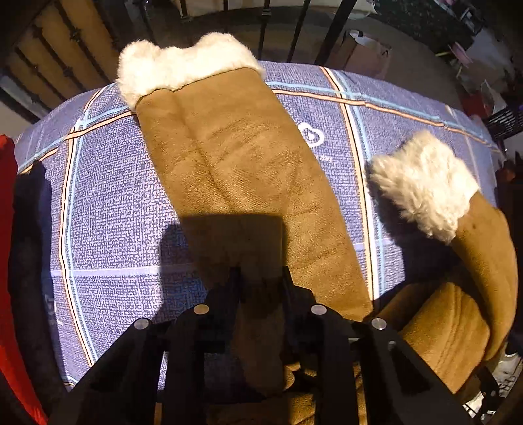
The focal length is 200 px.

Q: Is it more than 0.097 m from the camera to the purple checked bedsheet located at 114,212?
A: yes
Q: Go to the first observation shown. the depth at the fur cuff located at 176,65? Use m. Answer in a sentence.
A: Its depth is about 0.132 m.
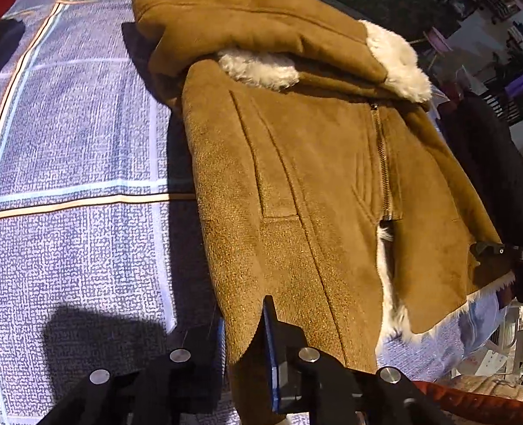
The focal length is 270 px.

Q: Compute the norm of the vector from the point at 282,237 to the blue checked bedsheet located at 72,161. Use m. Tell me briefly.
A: Around 0.174 m, point to point.
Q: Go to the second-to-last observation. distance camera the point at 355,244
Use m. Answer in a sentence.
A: I'd estimate 0.162 m.
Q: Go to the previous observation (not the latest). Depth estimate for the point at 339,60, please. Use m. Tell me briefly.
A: 0.615 m from the camera.
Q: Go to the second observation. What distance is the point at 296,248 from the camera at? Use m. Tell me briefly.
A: Close to 0.139 m.
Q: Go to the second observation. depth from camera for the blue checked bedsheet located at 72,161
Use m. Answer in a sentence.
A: I'd estimate 0.171 m.
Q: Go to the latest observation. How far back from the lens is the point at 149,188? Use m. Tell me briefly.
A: About 0.193 m from the camera.
